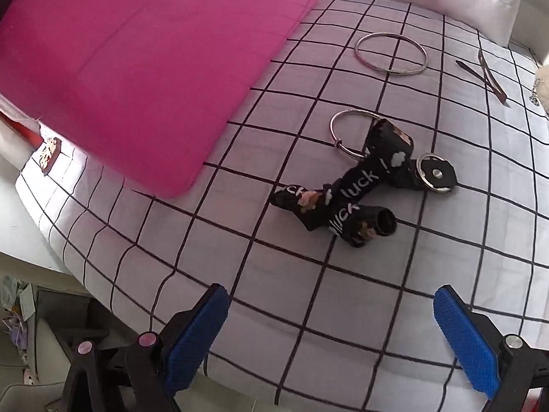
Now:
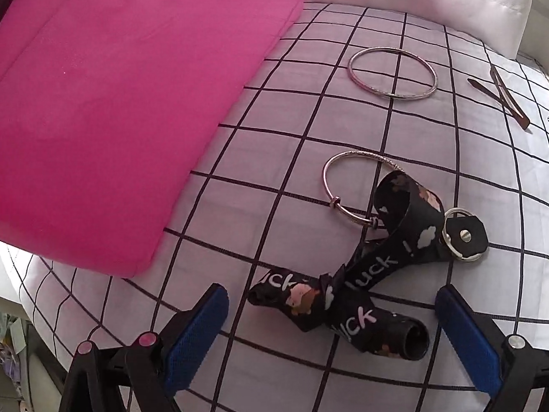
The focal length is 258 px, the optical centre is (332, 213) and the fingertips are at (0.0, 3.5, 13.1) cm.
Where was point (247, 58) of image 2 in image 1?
[272, 37]
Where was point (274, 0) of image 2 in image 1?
out of view
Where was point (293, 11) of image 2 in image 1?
out of view
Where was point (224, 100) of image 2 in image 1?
[254, 69]
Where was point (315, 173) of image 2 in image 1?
[324, 123]
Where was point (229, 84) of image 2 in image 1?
[258, 57]
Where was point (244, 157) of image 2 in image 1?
[270, 111]
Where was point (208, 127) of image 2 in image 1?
[242, 89]
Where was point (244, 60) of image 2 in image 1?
[270, 39]
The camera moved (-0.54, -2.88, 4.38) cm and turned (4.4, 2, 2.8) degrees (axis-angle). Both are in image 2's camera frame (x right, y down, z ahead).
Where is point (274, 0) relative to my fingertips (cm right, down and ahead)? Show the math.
Match in image 1: out of view, so can't triangulate
Depth ≈ 14.9 cm
Right of the camera ≈ -4.6 cm
Down from the camera ≈ -17.0 cm
From the fingertips = (right, down, depth) - fingertips = (-4.6, -17.0, 14.9) - (0.0, 3.5, 13.1) = (-4.6, -20.5, 1.8) cm
Between the fingers? no
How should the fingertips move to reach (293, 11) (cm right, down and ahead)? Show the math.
Match in image 1: out of view, so can't triangulate
Depth ≈ 19.4 cm
Right of the camera ≈ -3.9 cm
Down from the camera ≈ -20.0 cm
From the fingertips = (right, down, depth) - fingertips = (-3.9, -20.0, 19.4) - (0.0, 3.5, 13.1) = (-3.9, -23.5, 6.3) cm
Between the fingers? no
